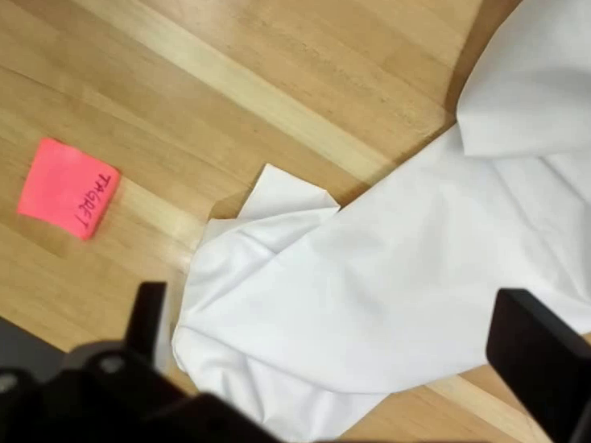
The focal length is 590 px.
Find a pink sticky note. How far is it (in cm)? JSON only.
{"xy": [72, 181], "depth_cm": 51.1}
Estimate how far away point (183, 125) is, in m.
0.479
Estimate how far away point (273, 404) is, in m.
0.563
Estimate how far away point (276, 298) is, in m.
0.512
